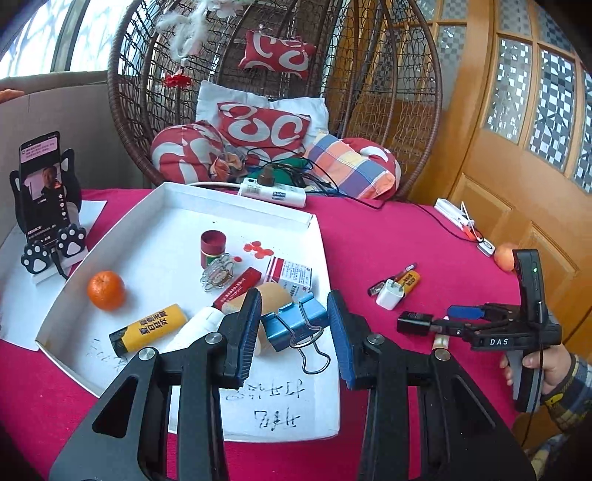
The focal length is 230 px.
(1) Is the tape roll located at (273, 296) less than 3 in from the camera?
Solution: No.
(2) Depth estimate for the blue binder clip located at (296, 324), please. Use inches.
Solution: 4.2
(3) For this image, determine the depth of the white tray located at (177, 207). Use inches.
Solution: 13.1
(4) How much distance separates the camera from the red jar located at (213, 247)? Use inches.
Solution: 9.1
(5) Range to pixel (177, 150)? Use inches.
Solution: 15.6
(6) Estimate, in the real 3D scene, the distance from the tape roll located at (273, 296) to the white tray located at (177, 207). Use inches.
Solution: 9.7
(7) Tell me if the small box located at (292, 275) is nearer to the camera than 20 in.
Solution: Yes.
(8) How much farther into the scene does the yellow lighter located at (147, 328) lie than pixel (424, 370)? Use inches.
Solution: 3.9
